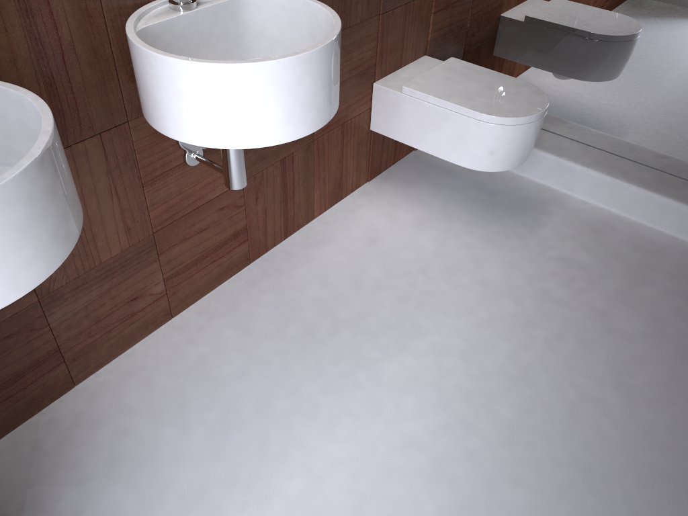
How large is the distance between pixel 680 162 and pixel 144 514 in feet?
6.73

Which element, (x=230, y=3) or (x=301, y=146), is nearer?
(x=230, y=3)

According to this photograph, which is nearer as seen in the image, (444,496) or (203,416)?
(444,496)

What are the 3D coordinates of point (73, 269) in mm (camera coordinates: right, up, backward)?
(-624, -26, -1376)

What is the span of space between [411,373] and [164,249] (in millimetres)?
741

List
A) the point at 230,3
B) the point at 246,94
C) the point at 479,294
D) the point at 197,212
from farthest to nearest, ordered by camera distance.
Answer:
the point at 479,294 → the point at 197,212 → the point at 230,3 → the point at 246,94

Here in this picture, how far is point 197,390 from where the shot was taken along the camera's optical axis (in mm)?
1550

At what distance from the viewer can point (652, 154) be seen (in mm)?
2182

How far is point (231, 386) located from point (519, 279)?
97 centimetres

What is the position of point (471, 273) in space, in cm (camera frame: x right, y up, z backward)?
(41, -5, -193)

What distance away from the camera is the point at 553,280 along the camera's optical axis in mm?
1916

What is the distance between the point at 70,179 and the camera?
89 cm

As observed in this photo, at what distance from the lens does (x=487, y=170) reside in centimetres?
195

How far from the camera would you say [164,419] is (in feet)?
4.86

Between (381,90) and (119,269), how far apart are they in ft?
3.46

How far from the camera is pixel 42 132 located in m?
0.82

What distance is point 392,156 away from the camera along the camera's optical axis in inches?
93.3

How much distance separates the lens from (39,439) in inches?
56.2

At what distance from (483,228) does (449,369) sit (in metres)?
0.66

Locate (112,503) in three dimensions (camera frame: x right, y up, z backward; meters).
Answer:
(-0.51, -0.54, -1.32)

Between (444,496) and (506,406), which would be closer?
(444,496)

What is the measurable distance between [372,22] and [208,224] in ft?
2.71

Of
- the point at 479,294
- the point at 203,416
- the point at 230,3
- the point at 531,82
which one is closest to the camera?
the point at 230,3
